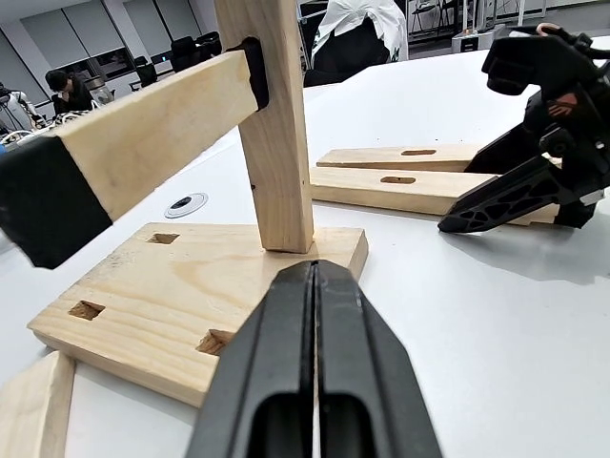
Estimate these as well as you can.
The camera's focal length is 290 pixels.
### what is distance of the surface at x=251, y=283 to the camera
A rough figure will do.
Roughly 19 cm from the viewpoint.

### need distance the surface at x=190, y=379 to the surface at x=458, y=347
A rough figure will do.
Just about 14 cm.

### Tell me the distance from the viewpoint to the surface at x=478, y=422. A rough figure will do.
Roughly 12 cm.

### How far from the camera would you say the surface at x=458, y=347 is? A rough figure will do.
About 15 cm.

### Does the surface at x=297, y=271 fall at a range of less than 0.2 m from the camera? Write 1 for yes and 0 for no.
1

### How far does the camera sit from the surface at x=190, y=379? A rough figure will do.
Estimated at 15 cm.

